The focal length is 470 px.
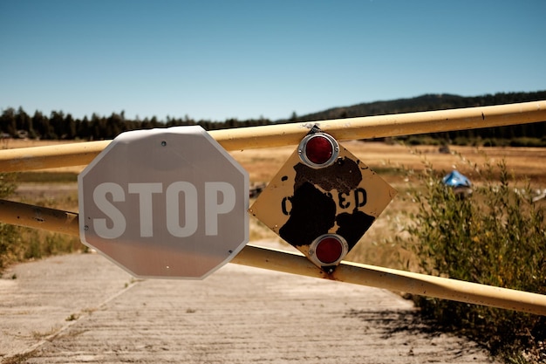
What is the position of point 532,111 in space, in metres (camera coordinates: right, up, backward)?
(1.13, 0.31, -2.04)

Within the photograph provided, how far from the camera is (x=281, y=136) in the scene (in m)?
1.90

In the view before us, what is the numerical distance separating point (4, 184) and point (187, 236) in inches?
318

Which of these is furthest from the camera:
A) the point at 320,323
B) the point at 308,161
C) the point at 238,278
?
the point at 238,278

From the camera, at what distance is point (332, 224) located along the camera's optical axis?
6.28ft

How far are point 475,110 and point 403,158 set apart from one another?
4.25 metres

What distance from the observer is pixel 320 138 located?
186 cm

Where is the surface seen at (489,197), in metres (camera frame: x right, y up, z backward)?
(2.14, -0.15, -4.64)

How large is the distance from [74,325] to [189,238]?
3596mm

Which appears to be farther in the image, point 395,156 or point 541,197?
point 395,156

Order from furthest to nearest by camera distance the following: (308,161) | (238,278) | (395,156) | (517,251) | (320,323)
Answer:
(238,278), (395,156), (320,323), (517,251), (308,161)

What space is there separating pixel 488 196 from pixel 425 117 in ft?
10.2

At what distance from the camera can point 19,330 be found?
173 inches

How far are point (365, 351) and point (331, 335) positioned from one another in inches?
20.7

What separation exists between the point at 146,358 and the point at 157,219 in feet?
8.28

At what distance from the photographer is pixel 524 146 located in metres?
4.25

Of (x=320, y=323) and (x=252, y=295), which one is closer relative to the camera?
(x=320, y=323)

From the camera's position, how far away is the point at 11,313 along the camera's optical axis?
195 inches

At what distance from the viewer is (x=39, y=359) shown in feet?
12.3

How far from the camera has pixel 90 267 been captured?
8.51 meters

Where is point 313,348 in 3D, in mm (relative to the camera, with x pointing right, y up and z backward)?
(357, -1468, -4148)

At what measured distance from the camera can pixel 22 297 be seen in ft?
18.9
